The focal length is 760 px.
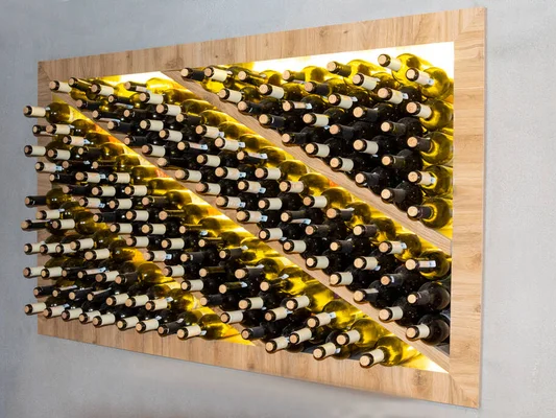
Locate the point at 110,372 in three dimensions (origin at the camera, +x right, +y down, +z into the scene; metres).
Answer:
(-0.55, 0.54, 2.50)

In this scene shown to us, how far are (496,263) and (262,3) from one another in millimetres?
961

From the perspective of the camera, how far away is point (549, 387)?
1687 mm

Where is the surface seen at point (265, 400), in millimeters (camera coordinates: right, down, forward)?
(-36, 545, 2161)

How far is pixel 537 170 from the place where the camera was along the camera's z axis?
5.55 feet

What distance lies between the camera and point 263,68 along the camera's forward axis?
2124 millimetres

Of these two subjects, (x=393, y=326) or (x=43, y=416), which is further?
(x=43, y=416)

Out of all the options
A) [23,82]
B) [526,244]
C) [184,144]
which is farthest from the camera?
[23,82]

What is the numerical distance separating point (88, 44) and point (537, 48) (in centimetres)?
147

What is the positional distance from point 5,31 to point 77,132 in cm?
58

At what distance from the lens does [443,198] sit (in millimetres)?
1801

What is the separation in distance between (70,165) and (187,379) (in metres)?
0.76

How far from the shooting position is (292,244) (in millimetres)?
1843

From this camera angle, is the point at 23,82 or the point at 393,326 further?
the point at 23,82

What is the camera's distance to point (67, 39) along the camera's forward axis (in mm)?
2560

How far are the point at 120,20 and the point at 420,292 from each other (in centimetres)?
133

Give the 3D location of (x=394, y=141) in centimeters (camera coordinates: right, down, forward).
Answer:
(28, -16, 179)

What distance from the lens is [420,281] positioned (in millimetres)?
1813

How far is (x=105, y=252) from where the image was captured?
2302mm

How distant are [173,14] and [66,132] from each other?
19.7 inches

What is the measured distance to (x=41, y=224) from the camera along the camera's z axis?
7.98 ft

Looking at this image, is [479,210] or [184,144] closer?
[479,210]

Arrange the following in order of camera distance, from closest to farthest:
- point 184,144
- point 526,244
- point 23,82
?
point 526,244 < point 184,144 < point 23,82
